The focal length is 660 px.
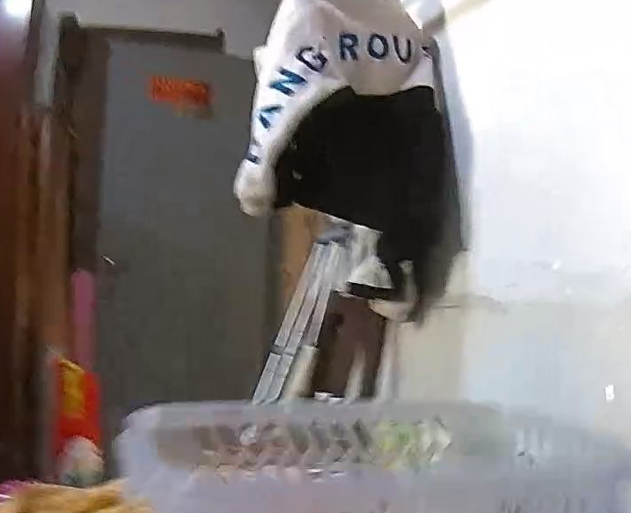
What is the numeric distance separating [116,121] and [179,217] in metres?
0.51

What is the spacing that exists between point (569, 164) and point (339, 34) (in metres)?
0.65

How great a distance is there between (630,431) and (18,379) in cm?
208.8

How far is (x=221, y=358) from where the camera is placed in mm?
2810

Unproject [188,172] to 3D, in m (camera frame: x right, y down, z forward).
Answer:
(-0.536, -0.375, 2.806)

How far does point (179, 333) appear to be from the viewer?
108.55 inches

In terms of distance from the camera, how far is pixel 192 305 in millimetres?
2788

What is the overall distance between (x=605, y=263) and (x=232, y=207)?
79.70 inches

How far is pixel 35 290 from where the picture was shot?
252.6 centimetres

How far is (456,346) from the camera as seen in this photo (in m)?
1.49

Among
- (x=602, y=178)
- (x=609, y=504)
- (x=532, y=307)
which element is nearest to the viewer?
(x=609, y=504)

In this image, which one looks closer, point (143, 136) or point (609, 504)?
point (609, 504)

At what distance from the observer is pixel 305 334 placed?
80.40 inches

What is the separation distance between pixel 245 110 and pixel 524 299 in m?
1.94

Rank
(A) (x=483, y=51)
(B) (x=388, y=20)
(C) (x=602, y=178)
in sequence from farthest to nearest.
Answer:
(B) (x=388, y=20) > (A) (x=483, y=51) > (C) (x=602, y=178)

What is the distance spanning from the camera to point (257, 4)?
314.0 cm

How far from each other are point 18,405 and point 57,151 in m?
1.13

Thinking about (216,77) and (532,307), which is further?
(216,77)

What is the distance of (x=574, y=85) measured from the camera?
1154 millimetres

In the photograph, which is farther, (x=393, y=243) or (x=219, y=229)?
(x=219, y=229)

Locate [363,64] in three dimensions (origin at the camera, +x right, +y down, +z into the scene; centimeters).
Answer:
(12.1, -47.1, 155.4)

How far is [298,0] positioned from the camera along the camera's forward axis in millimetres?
1479

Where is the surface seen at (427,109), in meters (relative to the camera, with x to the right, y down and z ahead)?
(0.272, -0.364, 1.561)
